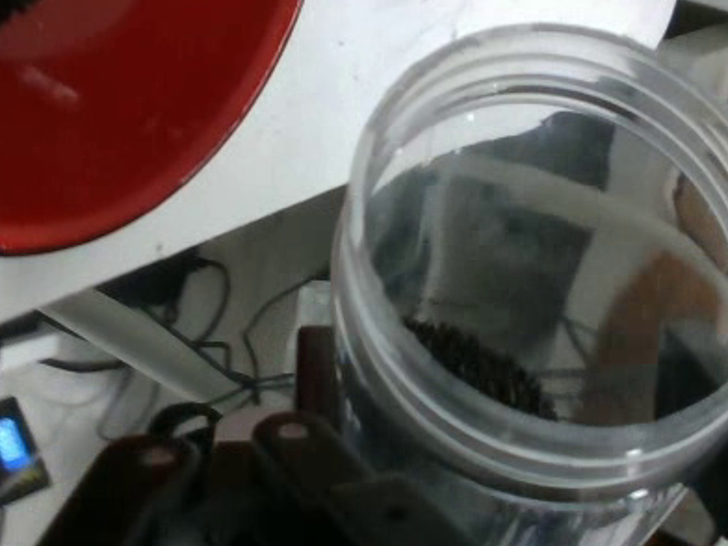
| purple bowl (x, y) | no purple bowl in this image |
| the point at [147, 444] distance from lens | 14.1 centimetres |
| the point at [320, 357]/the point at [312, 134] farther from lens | the point at [312, 134] |
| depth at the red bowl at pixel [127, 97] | 29.3 centimetres |
